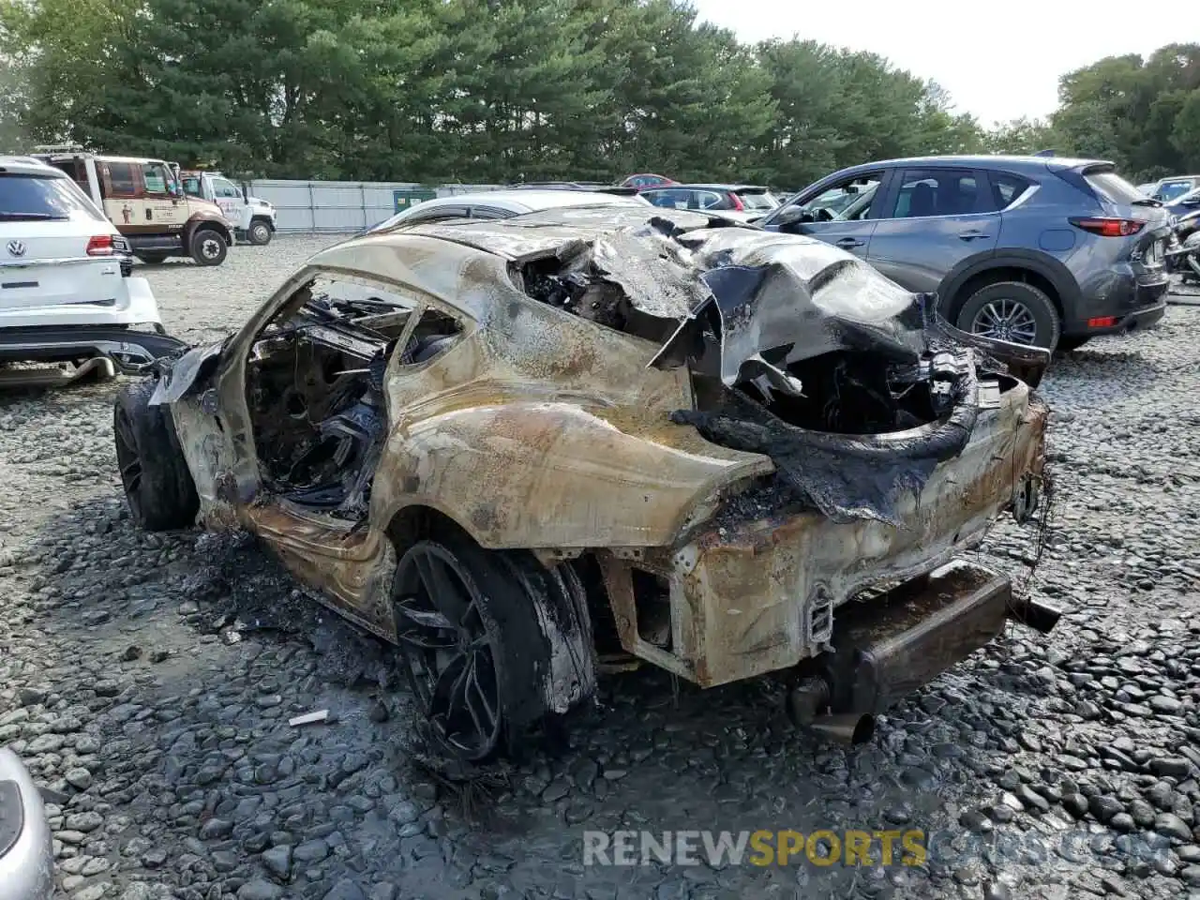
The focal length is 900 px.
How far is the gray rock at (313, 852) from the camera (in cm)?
242.4
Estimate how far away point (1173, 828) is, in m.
2.436
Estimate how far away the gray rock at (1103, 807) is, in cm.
251.8
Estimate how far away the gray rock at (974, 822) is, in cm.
247.5
